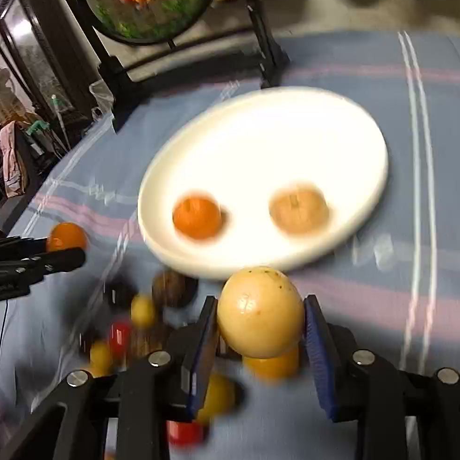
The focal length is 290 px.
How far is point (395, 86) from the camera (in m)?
0.312
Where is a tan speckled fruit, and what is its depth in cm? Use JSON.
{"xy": [260, 306], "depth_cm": 10.1}
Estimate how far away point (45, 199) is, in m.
0.447
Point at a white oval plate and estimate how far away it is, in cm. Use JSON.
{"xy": [257, 144], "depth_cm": 32.8}
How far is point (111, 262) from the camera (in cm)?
30.0
